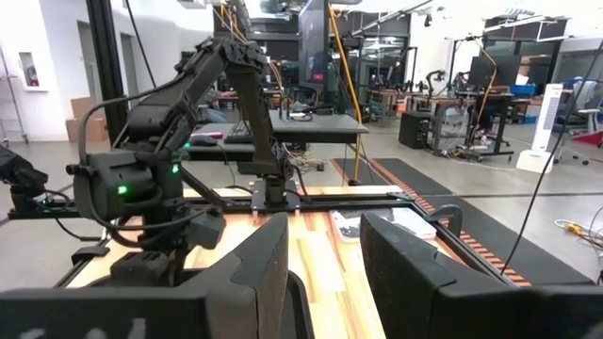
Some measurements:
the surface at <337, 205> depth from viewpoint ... 2.7 ft
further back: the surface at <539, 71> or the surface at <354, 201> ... the surface at <539, 71>
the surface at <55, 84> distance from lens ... 15.0 ft
